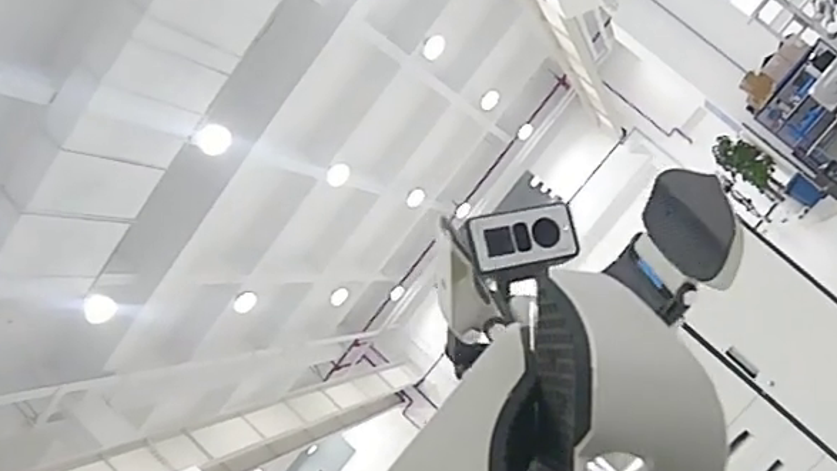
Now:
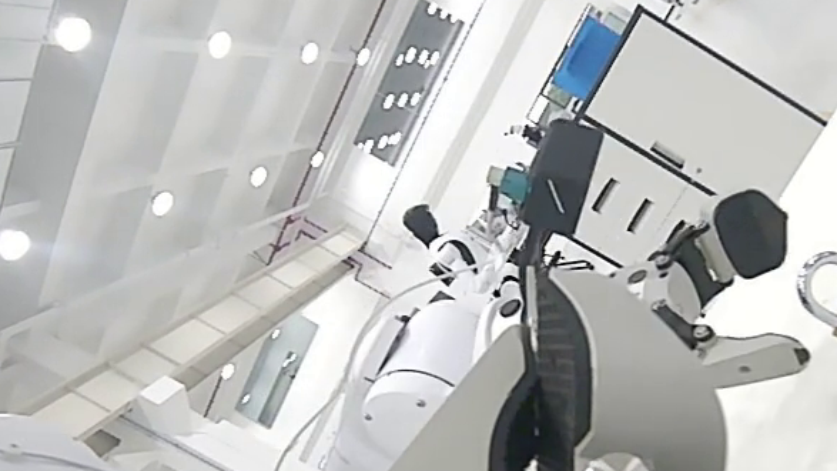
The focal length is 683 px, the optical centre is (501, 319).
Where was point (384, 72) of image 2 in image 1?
hidden
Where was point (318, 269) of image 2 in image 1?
[370, 395]
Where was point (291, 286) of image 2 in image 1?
[340, 406]
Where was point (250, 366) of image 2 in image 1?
out of view
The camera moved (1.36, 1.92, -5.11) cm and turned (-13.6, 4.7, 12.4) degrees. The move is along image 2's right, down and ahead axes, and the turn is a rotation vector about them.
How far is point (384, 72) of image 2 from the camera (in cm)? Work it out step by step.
In image 1: hidden, so can't triangulate
Depth by eye ~ 648.7 cm
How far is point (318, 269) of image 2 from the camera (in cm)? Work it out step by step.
In image 1: (370, 395)
Lens distortion: small
With the camera's turn undone = (370, 395) rotated by (13.6, -4.7, -12.4) degrees = (314, 266)
Shift in x = 314 - 318 = -4 px, too small to triangulate
Depth by eye ~ 653.4 cm
